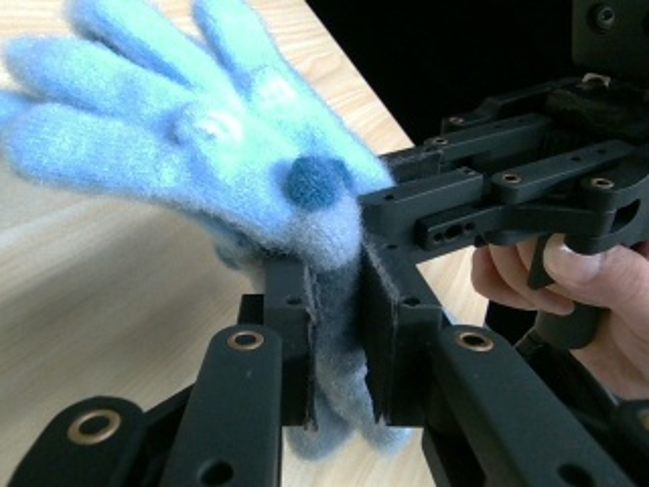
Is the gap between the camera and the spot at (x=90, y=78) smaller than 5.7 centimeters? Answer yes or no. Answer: no
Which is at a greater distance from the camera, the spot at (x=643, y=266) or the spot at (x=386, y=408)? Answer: It would be the spot at (x=643, y=266).
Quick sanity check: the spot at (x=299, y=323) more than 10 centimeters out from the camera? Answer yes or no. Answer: no
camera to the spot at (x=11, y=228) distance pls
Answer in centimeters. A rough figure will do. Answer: It's about 15 centimeters away.
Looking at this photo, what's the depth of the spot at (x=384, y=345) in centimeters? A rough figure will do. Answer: Depth: 8 centimeters.
